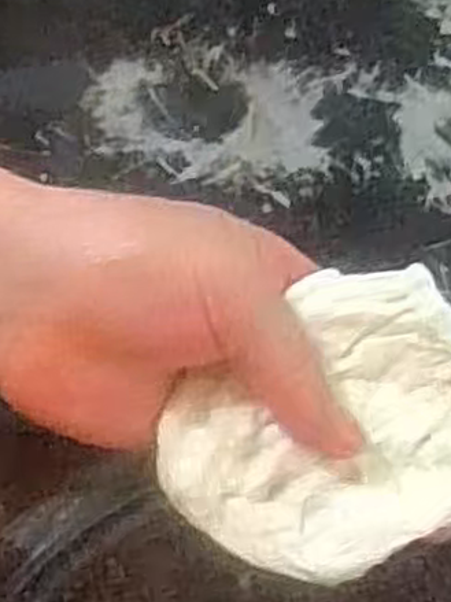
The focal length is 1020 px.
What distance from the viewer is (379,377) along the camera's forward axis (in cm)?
31.2

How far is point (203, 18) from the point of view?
0.573m

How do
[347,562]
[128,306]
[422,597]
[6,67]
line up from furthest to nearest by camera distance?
[6,67], [422,597], [347,562], [128,306]

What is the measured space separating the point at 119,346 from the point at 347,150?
31.0cm

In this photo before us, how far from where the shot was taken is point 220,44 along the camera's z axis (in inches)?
22.40

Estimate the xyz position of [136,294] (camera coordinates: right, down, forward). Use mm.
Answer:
(-24, -2, 272)

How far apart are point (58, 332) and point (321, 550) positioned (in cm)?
10.2

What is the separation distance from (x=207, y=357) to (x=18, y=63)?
1.047 ft

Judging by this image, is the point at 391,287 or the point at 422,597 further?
the point at 422,597

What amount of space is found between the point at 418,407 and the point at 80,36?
13.23 inches

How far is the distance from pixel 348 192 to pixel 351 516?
0.919 ft

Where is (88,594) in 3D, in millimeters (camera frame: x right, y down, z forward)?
(-51, 109, 378)

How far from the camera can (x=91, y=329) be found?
0.274m

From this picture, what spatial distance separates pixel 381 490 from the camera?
300 mm

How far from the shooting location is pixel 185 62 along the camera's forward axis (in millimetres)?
563

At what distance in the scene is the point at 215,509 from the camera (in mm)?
301

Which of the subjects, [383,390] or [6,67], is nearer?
[383,390]

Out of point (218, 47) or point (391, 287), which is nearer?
point (391, 287)

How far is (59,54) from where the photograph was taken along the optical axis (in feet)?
1.817

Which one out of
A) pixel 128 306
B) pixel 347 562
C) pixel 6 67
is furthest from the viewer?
pixel 6 67

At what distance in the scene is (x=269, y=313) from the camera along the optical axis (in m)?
0.279

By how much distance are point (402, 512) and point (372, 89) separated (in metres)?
0.329

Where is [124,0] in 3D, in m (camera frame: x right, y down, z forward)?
(-0.057, -0.169, 0.571)
